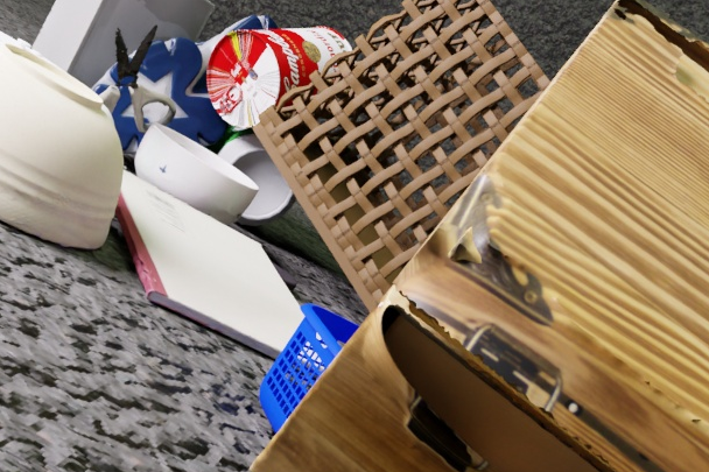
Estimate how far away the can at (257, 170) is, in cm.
104.5
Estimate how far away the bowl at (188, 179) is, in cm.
88.3
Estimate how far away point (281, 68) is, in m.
0.94
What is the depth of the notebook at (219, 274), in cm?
71.3
